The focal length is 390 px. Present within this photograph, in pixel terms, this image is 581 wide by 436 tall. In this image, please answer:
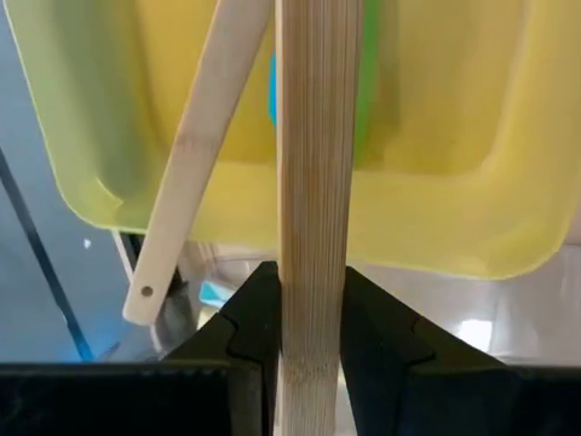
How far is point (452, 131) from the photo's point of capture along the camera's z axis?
169mm

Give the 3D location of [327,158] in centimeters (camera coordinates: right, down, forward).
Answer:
(0.7, -1.2, 7.8)

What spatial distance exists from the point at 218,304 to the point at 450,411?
0.203m

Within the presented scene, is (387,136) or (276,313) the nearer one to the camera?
(276,313)

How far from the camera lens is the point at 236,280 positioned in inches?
9.44

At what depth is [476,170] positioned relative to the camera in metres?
0.173

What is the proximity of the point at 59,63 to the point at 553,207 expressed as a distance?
185 mm

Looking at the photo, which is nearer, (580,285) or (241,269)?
(580,285)

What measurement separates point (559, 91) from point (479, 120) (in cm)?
2.8

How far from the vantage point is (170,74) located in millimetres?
190

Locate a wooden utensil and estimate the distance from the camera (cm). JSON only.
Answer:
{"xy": [311, 182], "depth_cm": 7.9}

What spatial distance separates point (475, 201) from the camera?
16.1 centimetres

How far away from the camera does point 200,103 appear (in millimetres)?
131

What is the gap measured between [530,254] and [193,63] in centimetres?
15.9

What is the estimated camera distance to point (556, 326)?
0.199 m

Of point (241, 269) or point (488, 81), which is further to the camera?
point (241, 269)

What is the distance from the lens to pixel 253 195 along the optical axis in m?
0.185

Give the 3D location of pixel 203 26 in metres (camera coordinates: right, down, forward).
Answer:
(-0.039, -0.087, 0.175)
